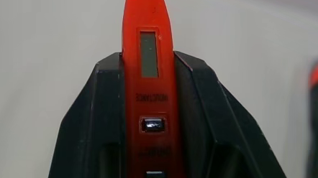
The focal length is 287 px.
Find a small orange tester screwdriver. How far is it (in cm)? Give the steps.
Pixel: (144, 67)
Edge pixels: (123, 61), (173, 59)
Apparent span = √((173 − 123)² + (61 − 59)²) = 50 px
Physical span ≈ 1.5 cm
Distance from the camera = focal length × physical span / apparent span = 287 × 1.5 / 50 = 8.6 cm
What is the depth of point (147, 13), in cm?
9.3
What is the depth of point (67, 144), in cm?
6.1
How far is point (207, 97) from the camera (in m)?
0.07
